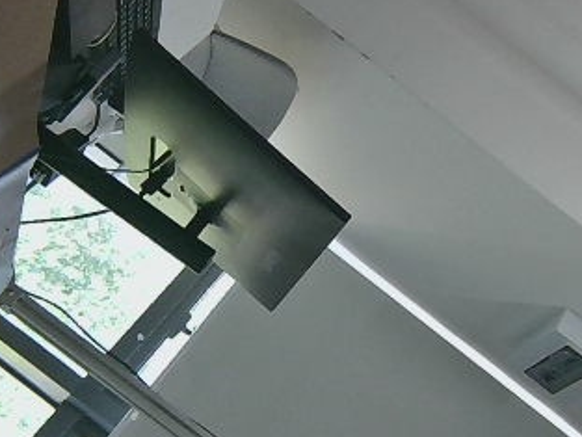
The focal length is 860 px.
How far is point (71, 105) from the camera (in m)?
1.198
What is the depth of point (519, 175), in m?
2.329
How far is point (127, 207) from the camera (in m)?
1.161
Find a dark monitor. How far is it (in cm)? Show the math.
Position in the image: (220, 177)
Opposite edges: (125, 97), (310, 263)
Size in pixels = sqrt((310 - 125)**2 + (263 - 97)**2) = 249 px
True size ~ 31.3 cm
Distance = focal length * true size / size in pixels = 860 * 31.3 / 249 = 108.1 cm
